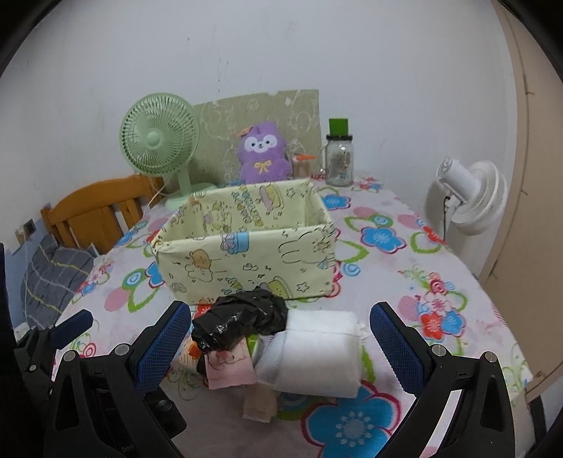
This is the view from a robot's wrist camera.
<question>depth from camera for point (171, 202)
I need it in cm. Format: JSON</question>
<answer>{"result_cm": 56.1}</answer>
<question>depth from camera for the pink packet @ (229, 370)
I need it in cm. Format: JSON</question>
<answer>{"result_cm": 15.2}</answer>
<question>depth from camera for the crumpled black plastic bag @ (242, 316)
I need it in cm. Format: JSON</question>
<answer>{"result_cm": 17.1}</answer>
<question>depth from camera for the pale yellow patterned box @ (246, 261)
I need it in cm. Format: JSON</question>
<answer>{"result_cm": 21.2}</answer>
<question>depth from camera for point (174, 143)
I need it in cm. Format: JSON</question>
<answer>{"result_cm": 42.3}</answer>
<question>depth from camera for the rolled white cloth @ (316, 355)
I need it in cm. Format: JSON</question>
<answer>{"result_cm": 15.8}</answer>
